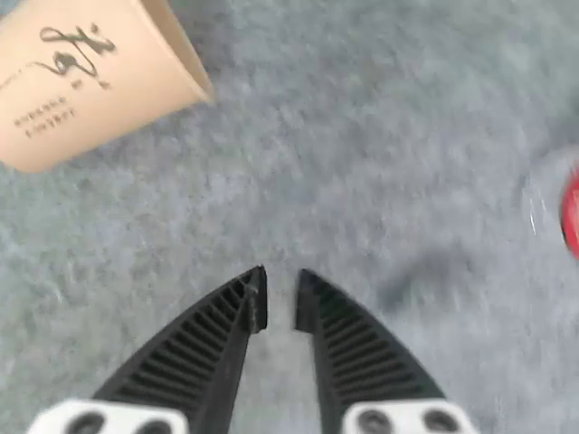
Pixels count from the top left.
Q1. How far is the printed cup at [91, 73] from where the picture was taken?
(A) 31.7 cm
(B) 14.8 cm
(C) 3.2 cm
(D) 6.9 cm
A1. B

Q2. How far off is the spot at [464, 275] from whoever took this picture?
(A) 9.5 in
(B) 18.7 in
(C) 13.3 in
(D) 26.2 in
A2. A

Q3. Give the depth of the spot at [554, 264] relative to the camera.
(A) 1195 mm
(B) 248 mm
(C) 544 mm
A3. B

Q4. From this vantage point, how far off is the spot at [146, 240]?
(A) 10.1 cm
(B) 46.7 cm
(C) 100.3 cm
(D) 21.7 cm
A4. D

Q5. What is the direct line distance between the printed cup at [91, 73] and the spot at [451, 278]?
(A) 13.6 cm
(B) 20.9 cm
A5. B

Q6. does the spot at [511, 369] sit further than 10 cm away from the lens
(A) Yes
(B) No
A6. A

